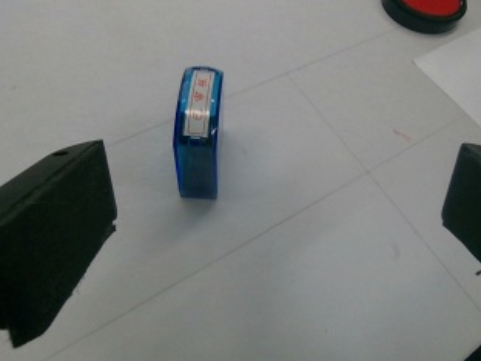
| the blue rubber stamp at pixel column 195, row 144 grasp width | 1.9 cm |
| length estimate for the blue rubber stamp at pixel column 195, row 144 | 6.7 cm |
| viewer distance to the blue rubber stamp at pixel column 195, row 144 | 14.4 cm |
